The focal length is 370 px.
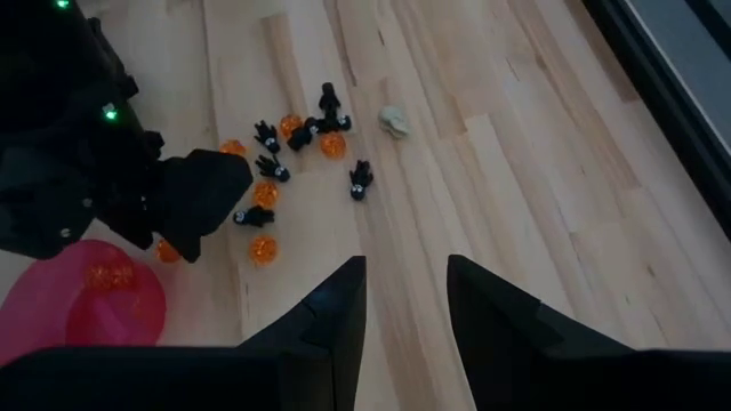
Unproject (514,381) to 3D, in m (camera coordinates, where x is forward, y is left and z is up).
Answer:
(0.067, -0.026, -0.031)

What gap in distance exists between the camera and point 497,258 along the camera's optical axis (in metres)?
0.301

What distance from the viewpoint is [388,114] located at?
0.337m

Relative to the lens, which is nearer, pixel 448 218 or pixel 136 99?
pixel 448 218

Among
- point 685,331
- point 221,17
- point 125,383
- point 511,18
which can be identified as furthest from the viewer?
point 221,17

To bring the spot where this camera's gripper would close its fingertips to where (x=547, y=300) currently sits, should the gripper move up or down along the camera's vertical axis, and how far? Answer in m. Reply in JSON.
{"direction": "down", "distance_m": 0.053}

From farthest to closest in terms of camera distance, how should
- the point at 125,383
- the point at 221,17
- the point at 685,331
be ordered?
1. the point at 221,17
2. the point at 685,331
3. the point at 125,383

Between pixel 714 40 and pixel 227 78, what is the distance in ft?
1.528

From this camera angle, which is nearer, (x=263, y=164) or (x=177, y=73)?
(x=263, y=164)

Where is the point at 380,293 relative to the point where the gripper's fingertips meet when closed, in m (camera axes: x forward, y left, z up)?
(0.193, 0.001, -0.051)

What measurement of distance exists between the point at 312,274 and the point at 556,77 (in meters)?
0.290

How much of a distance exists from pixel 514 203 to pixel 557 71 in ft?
0.473

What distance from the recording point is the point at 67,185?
0.649 ft

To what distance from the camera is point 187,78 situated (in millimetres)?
402

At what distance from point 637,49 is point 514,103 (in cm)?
11.8

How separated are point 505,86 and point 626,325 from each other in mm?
226

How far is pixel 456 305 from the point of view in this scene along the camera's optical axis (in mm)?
97

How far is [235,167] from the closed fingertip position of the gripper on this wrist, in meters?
0.176

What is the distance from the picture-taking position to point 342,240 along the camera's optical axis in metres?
0.321

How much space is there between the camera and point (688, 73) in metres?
0.321

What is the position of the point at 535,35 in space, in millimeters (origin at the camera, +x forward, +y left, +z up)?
(370, -165, 171)

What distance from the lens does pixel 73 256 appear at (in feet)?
1.076

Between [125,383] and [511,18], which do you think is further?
[511,18]

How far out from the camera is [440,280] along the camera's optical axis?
30.0 cm

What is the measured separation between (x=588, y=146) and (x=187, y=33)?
1.429 feet

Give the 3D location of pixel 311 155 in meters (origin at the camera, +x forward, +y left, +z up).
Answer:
(0.352, 0.054, 0.049)

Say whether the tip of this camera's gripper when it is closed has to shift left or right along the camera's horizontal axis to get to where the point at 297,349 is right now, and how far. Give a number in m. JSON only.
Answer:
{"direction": "left", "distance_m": 0.022}
